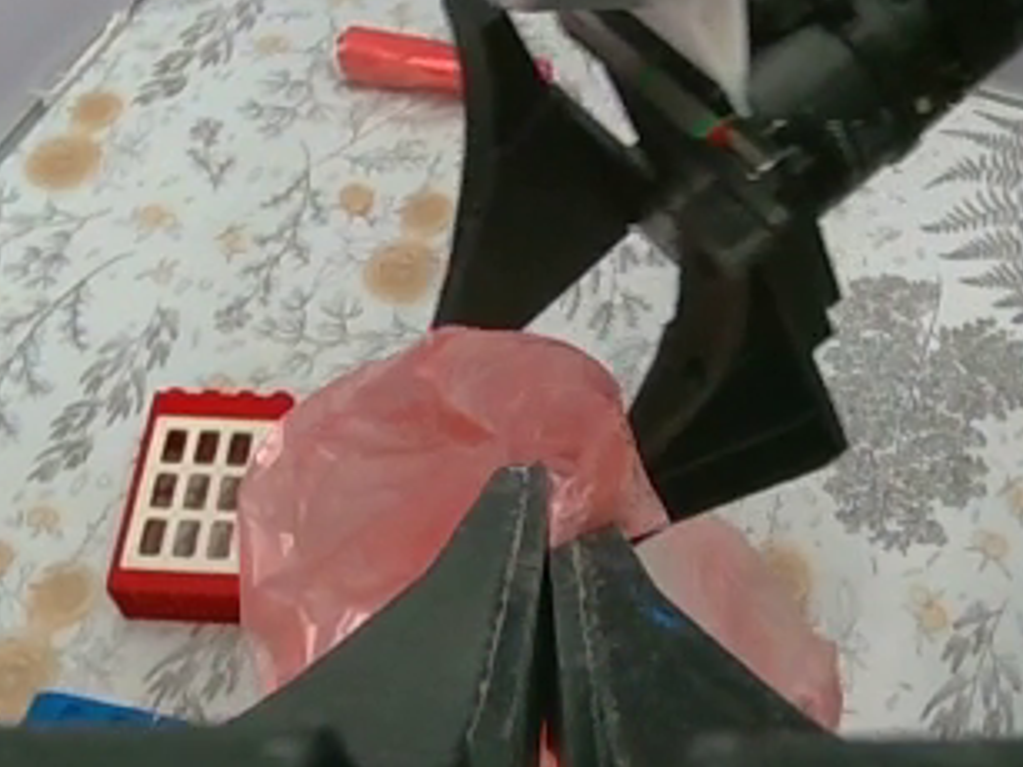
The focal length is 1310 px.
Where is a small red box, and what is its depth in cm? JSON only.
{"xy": [174, 558], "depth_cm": 53.7}
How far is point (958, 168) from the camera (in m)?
0.710
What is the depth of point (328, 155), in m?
0.710
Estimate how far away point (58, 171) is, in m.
0.701
